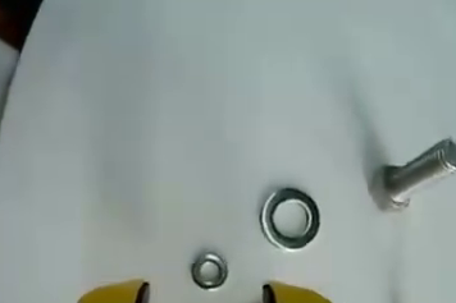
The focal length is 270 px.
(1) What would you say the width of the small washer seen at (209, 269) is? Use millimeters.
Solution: The small washer seen at (209, 269): about 19 millimeters.
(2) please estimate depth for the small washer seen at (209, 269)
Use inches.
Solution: That's 5.5 inches.
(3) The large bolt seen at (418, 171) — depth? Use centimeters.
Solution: Close to 10.9 centimeters.
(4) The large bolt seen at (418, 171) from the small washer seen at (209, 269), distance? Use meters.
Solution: Close to 0.126 meters.
